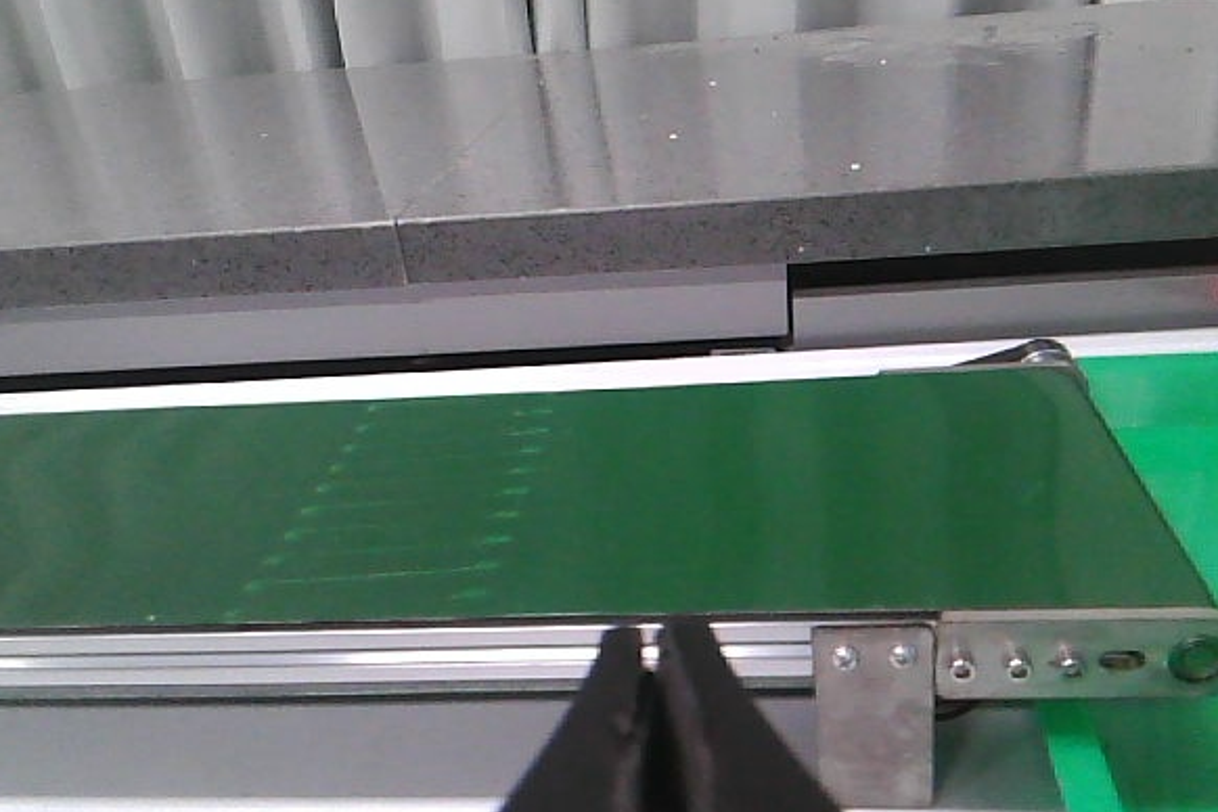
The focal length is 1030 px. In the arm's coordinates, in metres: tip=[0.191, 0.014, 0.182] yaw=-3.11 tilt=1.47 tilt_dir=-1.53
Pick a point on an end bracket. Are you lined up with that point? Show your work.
End bracket: pixel (877, 712)
Spot straight below the gripper: below the picture
Gap right in the picture ≈ 0.053 m
Gap up in the picture ≈ 0.141 m
Picture right, in the arm's axes = (cos(yaw), sin(yaw)) = (cos(-3.11), sin(-3.11)) = (-1.000, -0.032)
Picture up, in the arm's axes = (-sin(yaw), cos(yaw)) = (0.032, -1.000)
Move = gap right × picture right + gap up × picture up = 0.053 × (-1.000, -0.032) + 0.141 × (0.032, -1.000) = (-0.048, -0.143) m
Goal = tip + move = (0.191, 0.014) + (-0.048, -0.143) = (0.143, -0.129) m
Length of the move = √((-0.048)² + (-0.143)²) = 0.151 m
Lined up (within 0.02 m)? 0.151 ≥ 0.02, so no
